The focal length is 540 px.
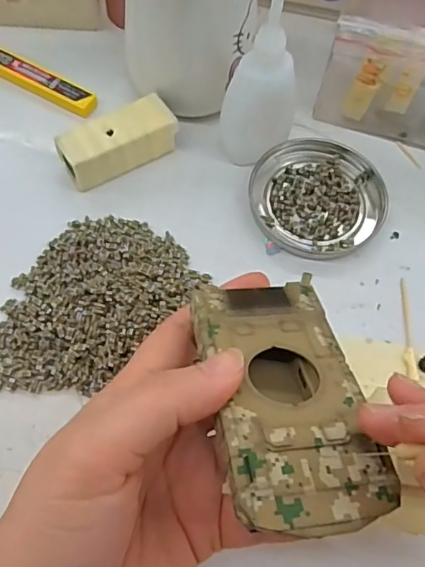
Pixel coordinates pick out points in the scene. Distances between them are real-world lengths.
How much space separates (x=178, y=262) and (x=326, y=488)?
6.52 inches

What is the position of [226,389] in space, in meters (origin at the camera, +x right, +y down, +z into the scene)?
(0.004, 0.033, 0.168)

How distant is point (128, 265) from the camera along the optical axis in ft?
0.955

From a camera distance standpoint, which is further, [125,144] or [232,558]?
[125,144]

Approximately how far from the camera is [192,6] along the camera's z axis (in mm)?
284

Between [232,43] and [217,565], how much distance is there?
0.265 m

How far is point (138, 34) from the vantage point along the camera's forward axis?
30.7 centimetres

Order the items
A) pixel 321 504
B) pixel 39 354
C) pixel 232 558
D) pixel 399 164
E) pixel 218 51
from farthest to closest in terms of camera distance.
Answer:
pixel 399 164 → pixel 218 51 → pixel 39 354 → pixel 232 558 → pixel 321 504

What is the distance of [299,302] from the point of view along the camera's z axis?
209 millimetres

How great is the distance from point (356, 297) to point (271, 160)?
0.099 metres

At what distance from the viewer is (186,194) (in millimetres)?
321

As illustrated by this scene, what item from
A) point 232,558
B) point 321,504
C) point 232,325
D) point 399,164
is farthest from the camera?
point 399,164

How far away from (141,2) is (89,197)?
0.109 metres

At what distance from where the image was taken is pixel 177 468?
199 millimetres

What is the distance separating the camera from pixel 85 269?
0.941 feet

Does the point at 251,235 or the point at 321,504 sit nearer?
the point at 321,504

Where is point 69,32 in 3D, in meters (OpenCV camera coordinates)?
(-0.098, -0.171, 0.370)

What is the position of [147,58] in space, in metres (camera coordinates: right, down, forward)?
(-0.038, -0.130, 0.313)

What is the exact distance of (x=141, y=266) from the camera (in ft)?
0.956

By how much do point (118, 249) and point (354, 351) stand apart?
139 millimetres

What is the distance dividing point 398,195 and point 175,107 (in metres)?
0.146

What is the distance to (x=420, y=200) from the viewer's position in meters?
0.330

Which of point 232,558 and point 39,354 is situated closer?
point 232,558
